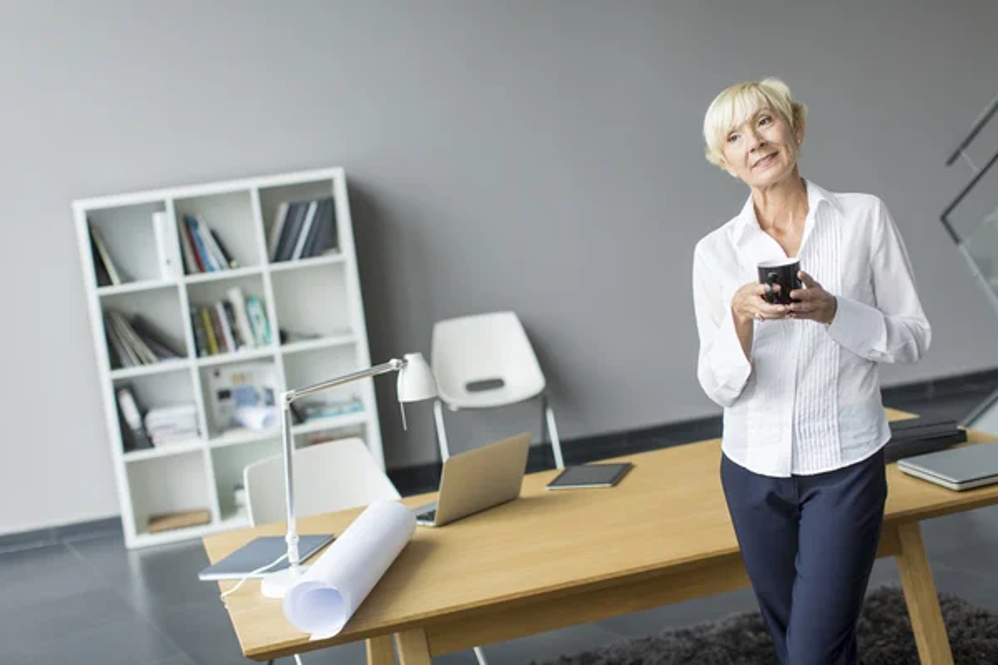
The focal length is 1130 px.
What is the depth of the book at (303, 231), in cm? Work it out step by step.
Edge pixels: (316, 200), (295, 260)
True span ≈ 31.1 cm
Span in the image = sqrt((316 - 295)^2 + (260 - 200)^2) = 64 px
Distance = focal length * true span / span in the image = 1130 * 31.1 / 64 = 549.1 cm
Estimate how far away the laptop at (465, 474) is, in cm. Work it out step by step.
Edge pixels: (413, 510), (525, 469)
True span ≈ 29.2 cm
Span in the image = sqrt((525 - 413)^2 + (510 - 469)^2) = 119 px
Distance = focal length * true span / span in the image = 1130 * 29.2 / 119 = 277.3 cm
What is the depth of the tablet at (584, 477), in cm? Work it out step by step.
Edge pixels: (546, 487), (633, 465)
True span ≈ 23.8 cm
Span in the image = sqrt((633 - 546)^2 + (487 - 465)^2) = 90 px
Distance = focal length * true span / span in the image = 1130 * 23.8 / 90 = 298.8 cm
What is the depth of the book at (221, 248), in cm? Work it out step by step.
Edge pixels: (212, 227), (234, 267)
True span ≈ 22.4 cm
Span in the image = sqrt((234 - 212)^2 + (267 - 227)^2) = 46 px
Distance = focal length * true span / span in the image = 1130 * 22.4 / 46 = 550.3 cm
